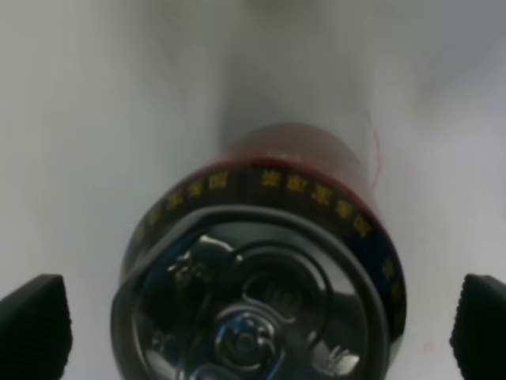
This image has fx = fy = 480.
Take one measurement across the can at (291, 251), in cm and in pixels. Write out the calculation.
Real size: about 5.7 cm
Opposite edges: (126, 251), (395, 251)
Size in pixels = 395 - 126 = 269 px
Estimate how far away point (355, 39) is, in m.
0.186
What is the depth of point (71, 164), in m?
0.210
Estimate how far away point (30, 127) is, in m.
0.209
